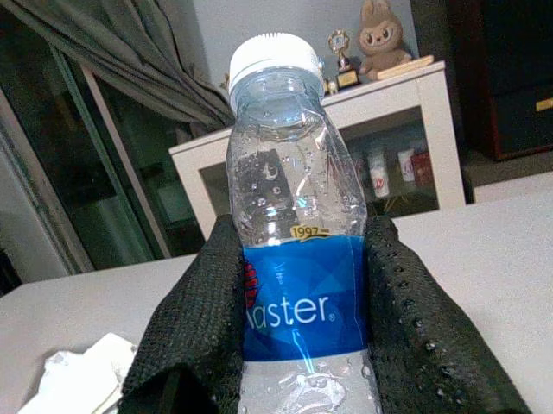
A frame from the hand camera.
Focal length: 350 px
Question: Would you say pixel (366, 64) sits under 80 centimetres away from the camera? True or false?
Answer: False

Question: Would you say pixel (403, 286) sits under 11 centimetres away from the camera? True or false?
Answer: True

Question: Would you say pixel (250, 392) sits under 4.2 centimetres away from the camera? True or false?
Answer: False

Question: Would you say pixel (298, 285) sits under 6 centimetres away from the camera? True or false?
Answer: False

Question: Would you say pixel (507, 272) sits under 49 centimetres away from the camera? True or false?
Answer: True

